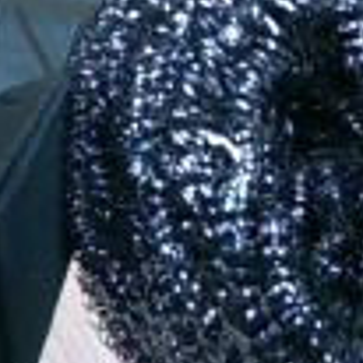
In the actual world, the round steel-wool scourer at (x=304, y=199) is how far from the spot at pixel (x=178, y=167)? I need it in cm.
Around 1.4 cm.
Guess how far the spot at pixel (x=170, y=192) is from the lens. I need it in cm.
Around 8.3 cm.
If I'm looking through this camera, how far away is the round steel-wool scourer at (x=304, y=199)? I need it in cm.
Around 8.3 cm.
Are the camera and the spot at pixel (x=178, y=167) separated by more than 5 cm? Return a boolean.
True
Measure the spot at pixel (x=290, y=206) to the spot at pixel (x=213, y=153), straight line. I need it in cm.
Around 1.0 cm.
